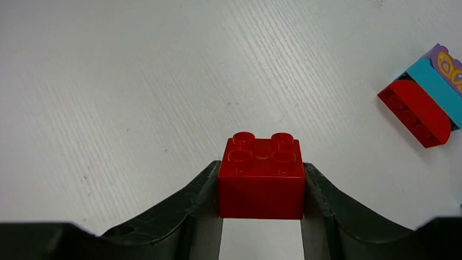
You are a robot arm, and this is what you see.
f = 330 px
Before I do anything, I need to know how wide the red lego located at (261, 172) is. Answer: It's about 3.1 centimeters across.
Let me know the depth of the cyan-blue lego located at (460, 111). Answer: It's 26.2 centimeters away.
